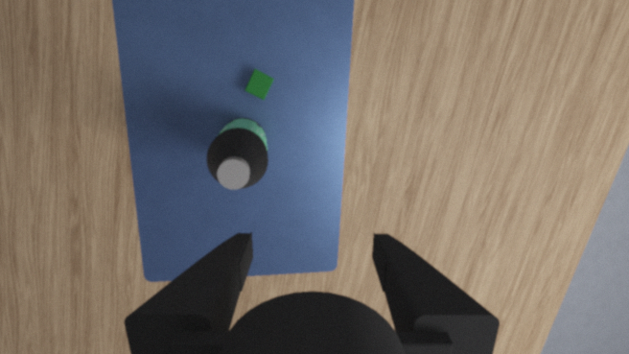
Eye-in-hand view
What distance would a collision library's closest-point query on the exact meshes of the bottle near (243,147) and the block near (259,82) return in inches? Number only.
1.4
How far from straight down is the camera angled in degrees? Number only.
19
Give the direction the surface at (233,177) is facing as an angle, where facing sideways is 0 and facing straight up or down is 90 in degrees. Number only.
90
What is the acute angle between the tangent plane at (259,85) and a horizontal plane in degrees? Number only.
0
